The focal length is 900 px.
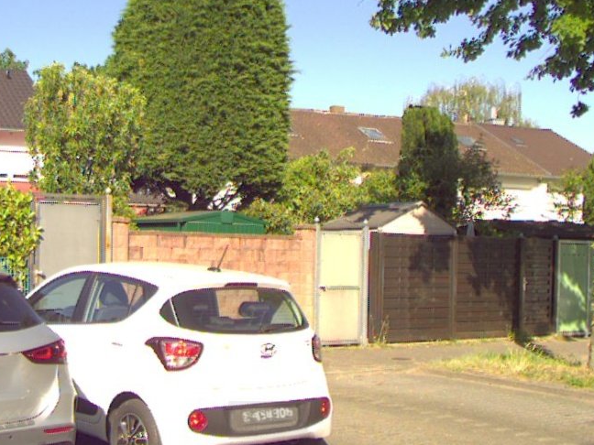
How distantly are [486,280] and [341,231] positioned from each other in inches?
149

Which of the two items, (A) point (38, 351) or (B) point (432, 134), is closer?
(A) point (38, 351)

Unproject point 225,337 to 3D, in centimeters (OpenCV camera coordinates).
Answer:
(-50, 76, 624)

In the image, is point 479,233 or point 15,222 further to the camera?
point 479,233

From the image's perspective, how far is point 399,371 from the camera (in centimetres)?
1275

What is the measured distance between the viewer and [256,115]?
21478 millimetres

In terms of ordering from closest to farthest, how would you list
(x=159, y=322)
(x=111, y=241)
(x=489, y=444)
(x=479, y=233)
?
1. (x=159, y=322)
2. (x=489, y=444)
3. (x=111, y=241)
4. (x=479, y=233)

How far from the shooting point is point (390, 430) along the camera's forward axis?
28.6ft

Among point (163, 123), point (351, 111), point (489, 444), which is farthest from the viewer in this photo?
point (351, 111)

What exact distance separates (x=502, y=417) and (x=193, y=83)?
12.8 m

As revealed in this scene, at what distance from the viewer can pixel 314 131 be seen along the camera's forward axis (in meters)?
42.5

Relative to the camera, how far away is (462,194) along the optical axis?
20388 mm

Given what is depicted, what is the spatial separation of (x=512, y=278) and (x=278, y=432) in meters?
12.5

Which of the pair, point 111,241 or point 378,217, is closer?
point 111,241

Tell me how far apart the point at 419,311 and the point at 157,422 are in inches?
444

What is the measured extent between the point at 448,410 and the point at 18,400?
6.03 m

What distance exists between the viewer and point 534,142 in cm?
5017

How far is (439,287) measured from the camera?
17.1 metres

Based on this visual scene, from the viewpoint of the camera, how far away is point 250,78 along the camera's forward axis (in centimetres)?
2165

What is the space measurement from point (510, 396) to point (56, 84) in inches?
378

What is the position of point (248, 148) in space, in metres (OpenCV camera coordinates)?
(-1.18, -1.67, 21.55)

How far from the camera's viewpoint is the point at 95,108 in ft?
53.6

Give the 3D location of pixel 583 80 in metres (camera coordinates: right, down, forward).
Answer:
(4.02, -1.97, 14.50)
